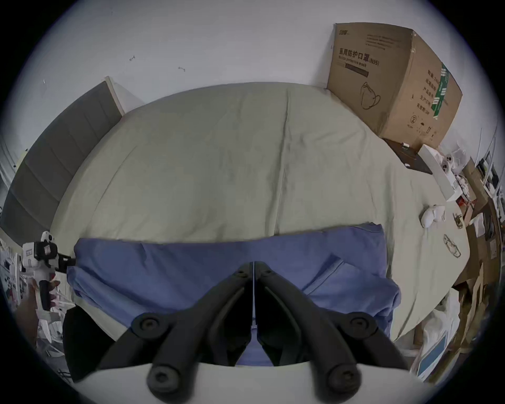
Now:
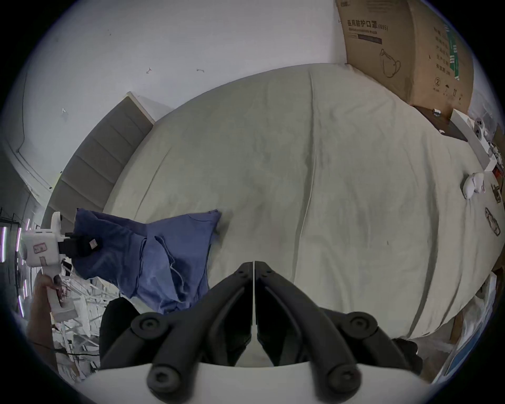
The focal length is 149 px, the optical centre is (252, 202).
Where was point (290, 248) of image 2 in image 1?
hidden
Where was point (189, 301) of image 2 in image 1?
hidden
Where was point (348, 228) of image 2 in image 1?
[305, 254]
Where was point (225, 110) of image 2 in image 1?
[197, 116]
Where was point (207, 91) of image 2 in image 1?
[184, 91]
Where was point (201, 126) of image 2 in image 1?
[169, 129]
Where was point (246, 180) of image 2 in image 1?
[208, 196]
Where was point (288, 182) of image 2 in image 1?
[250, 204]
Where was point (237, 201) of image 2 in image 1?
[197, 218]
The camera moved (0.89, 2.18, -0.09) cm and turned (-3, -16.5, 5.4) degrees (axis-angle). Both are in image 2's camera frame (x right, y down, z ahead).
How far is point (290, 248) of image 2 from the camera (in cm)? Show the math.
Match in image 1: hidden, so can't triangulate
Estimated depth ≈ 20.0 cm
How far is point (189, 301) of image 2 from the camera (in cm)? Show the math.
Match in image 1: hidden, so can't triangulate
Estimated depth ≈ 19.7 cm
